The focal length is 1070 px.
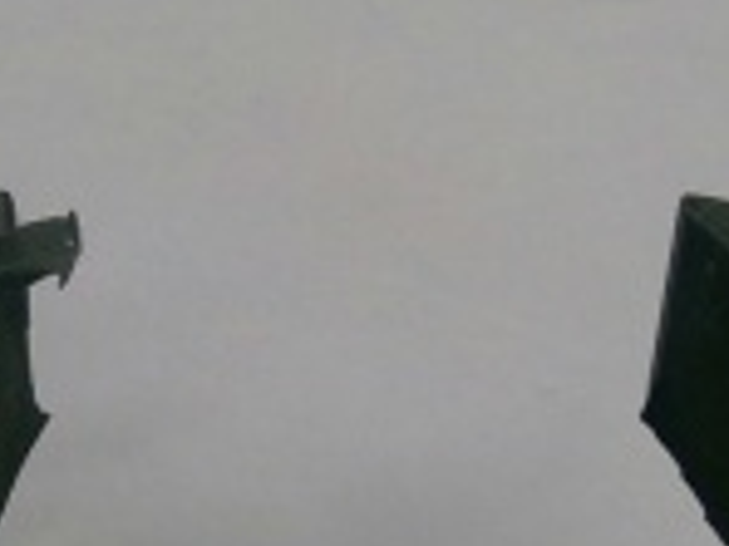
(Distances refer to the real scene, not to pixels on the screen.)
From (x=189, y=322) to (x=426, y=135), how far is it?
0.249 ft

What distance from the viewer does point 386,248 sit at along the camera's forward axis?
203mm

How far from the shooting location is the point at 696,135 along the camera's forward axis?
25.3cm

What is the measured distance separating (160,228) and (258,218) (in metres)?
0.019

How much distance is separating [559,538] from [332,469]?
37mm

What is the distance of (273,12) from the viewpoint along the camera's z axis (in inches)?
9.88

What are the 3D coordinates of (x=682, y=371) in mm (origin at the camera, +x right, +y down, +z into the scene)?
(31, 10, 109)

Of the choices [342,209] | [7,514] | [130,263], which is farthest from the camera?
[342,209]

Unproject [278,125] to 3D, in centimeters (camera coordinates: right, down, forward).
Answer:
(-1.8, -3.0, 22.2)

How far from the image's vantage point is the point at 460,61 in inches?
9.97

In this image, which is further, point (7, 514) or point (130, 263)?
point (130, 263)

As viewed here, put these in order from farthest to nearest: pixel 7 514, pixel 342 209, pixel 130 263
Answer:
pixel 342 209 > pixel 130 263 > pixel 7 514

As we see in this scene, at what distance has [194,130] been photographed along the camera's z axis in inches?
8.49

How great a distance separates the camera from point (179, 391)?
6.65 inches

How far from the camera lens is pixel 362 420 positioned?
0.567 feet

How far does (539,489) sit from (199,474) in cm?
5.4

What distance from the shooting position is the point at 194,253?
19.1cm

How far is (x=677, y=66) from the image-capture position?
0.894 feet

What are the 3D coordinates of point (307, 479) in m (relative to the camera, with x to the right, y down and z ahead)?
(-0.009, 0.032, 0.162)

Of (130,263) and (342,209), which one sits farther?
(342,209)

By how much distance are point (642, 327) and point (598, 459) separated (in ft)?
0.114

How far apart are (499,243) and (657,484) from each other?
0.187 ft
